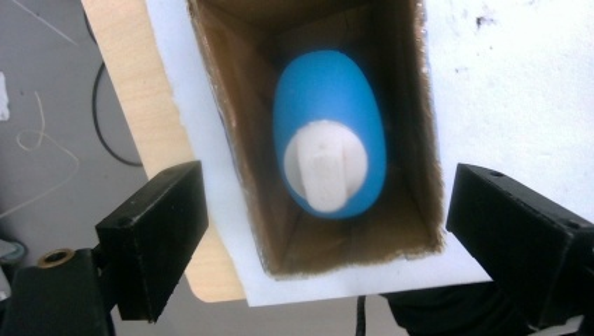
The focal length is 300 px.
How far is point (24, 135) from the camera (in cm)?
116.3
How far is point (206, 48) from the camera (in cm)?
14.2
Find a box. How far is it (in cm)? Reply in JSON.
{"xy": [254, 32], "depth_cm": 21.7}
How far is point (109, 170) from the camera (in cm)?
113.7
